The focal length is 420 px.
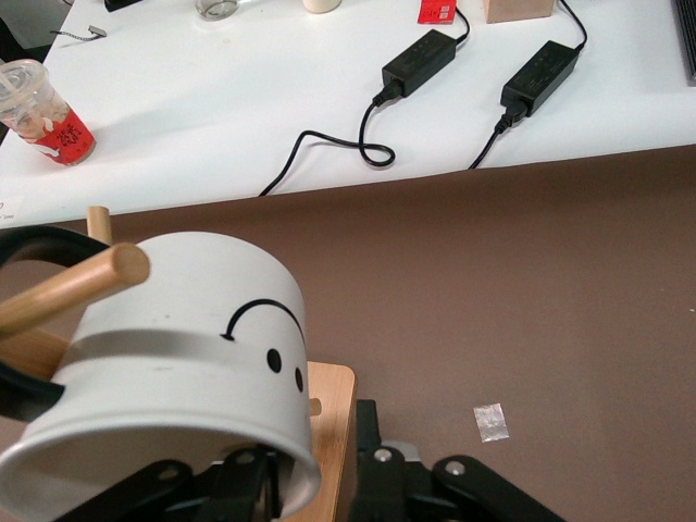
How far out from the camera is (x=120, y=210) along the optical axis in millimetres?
577

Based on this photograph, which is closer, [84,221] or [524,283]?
[524,283]

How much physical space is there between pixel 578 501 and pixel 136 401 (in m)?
0.362

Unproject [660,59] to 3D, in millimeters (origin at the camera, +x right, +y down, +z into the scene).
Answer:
(409, -273, 553)

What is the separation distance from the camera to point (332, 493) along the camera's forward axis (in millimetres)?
353

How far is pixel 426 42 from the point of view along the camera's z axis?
597 mm

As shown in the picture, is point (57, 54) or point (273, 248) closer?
point (273, 248)

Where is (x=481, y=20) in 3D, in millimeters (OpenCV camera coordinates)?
(201, -381, 647)

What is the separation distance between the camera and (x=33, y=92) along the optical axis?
55.0 centimetres

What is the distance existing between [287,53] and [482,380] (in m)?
0.579

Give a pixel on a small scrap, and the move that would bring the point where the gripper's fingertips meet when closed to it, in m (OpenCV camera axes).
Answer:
(489,422), offset (0.133, 0.077, 0.208)

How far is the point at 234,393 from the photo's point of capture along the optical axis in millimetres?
120

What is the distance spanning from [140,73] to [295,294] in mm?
729

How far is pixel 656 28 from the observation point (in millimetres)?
580

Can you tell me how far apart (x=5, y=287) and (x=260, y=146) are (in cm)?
37.5

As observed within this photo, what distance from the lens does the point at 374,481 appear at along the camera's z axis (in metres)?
0.103

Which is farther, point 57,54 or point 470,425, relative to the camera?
point 57,54

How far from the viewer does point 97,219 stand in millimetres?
210
